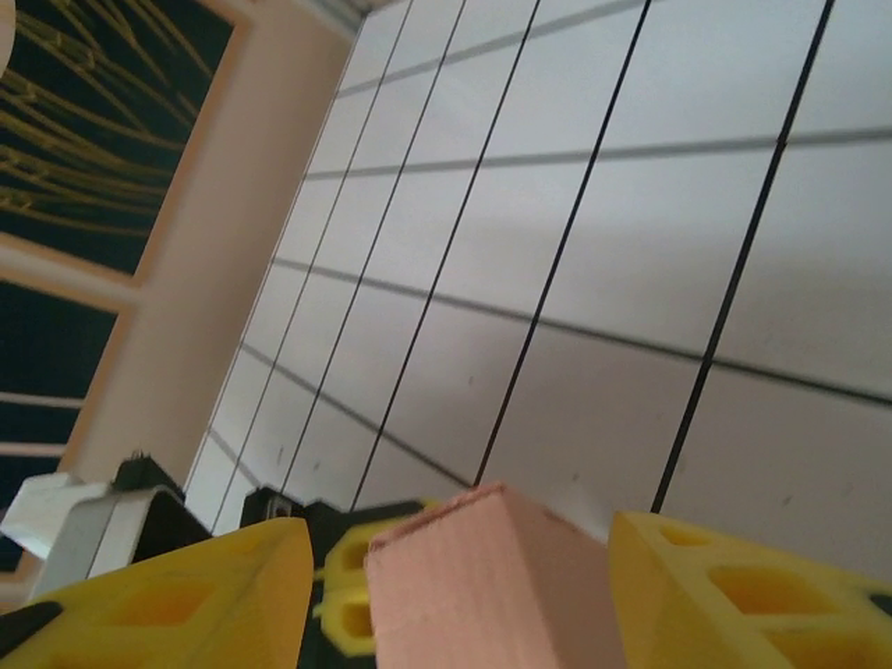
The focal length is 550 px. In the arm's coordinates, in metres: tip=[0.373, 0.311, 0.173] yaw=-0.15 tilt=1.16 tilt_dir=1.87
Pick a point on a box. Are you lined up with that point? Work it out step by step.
Box: pixel (487, 586)
Going straight down, the gripper lands at: (778, 589)
Error right in the image ≈ -0.014 m
Error up in the image ≈ -0.004 m
Image right, in the arm's axes = (cos(yaw), sin(yaw)) = (cos(-0.15), sin(-0.15)) = (0.989, -0.149)
Image up, in the arm's axes = (-sin(yaw), cos(yaw)) = (0.149, 0.989)
Move = error right × image right + error up × image up = -0.014 × (0.989, -0.149) + (-0.004) × (0.149, 0.989) = (-0.014, -0.002) m
New position = tip + move = (0.373, 0.311) + (-0.014, -0.002) = (0.359, 0.309) m
Length of the move = √((-0.014)² + (-0.002)²) = 0.014 m
Lined up (within 0.02 m)? 0.014 < 0.02, so yes
